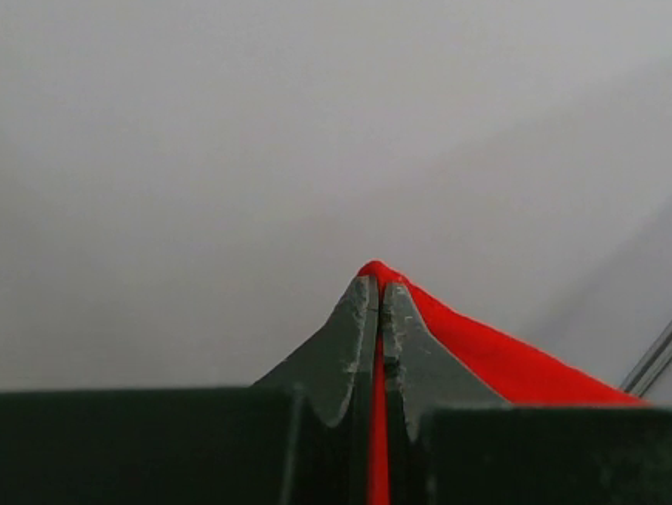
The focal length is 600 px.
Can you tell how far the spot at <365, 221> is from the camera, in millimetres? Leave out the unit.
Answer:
574
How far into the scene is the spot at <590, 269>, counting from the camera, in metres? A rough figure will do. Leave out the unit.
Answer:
0.74
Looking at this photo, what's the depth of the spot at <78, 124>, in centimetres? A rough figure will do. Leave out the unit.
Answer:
43
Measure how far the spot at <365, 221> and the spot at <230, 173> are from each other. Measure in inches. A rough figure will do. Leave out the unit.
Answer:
6
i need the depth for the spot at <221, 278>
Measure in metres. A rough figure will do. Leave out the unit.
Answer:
0.56
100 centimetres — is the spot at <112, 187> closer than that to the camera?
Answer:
Yes
